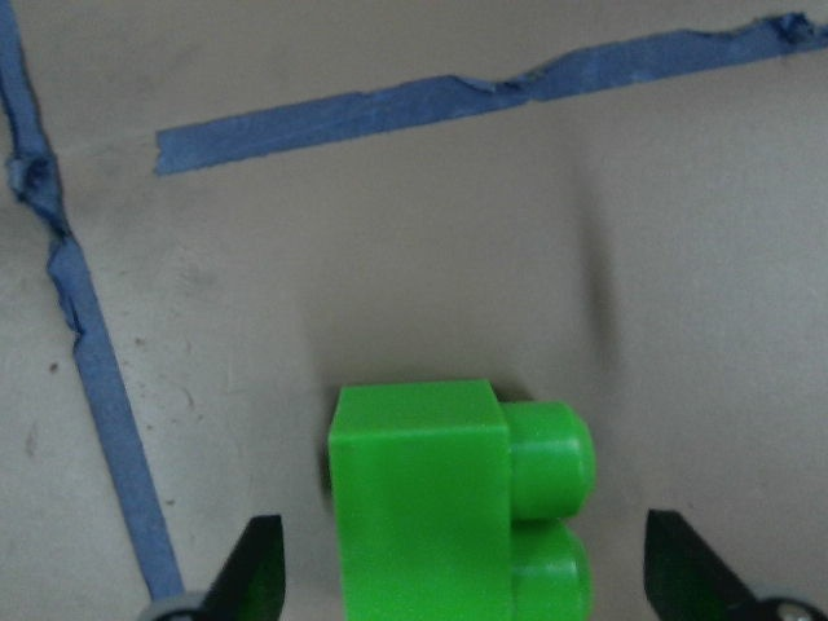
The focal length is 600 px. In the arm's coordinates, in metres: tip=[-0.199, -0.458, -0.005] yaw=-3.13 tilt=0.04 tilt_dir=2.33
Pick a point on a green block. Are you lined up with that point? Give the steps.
Green block: pixel (440, 506)
Going straight down, the gripper lands at: (460, 527)
Gap right in the image: about -0.008 m
Gap up in the image: about 0.020 m
Image right, in the arm's axes = (cos(yaw), sin(yaw)) = (cos(-3.13), sin(-3.13)) = (-1.000, -0.012)
Image up, in the arm's axes = (-sin(yaw), cos(yaw)) = (0.012, -1.000)
Move = gap right * image right + gap up * image up = -0.008 * (-1.000, -0.012) + 0.020 * (0.012, -1.000) = (0.008, -0.020) m
Target = tip + move = (-0.199, -0.458) + (0.008, -0.020) = (-0.191, -0.478) m
Distance to move = sqrt(0.008^2 + (-0.020)^2) = 0.022 m
Lined up (within 0.02 m)? 0.022 >= 0.02, so no
